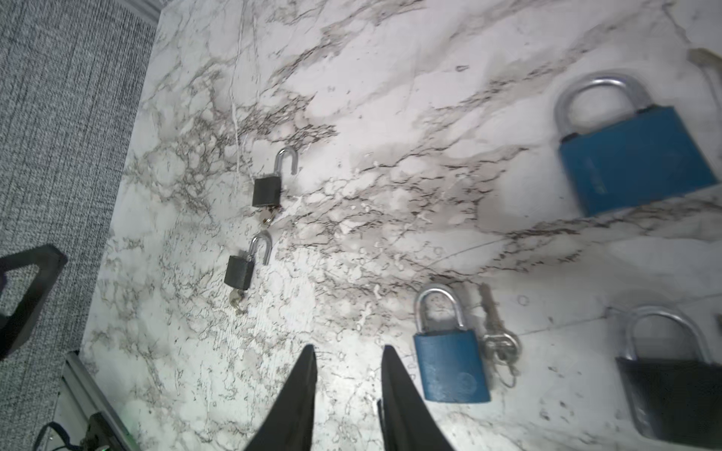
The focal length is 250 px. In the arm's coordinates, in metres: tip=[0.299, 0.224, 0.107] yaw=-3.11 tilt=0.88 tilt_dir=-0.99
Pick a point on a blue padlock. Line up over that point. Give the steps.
Blue padlock: pixel (451, 369)
Where the gripper would land: (416, 327)
Error right in the image ≈ 0.020 m
Error up in the image ≈ -0.019 m
Image right, in the arm's axes = (cos(yaw), sin(yaw)) = (cos(-3.11), sin(-3.11)) = (-1.000, -0.032)
Image up, in the arm's axes = (-sin(yaw), cos(yaw)) = (0.032, -1.000)
Move = error right × image right + error up × image up = 0.020 × (-1.000, -0.032) + (-0.019) × (0.032, -1.000) = (-0.021, 0.018) m
New position = tip + move = (0.299, 0.224) + (-0.021, 0.018) = (0.278, 0.242) m
Length of the move = √((-0.021)² + 0.018²) = 0.028 m
Already lined up (within 0.02 m)? 0.028 ≥ 0.02, so no
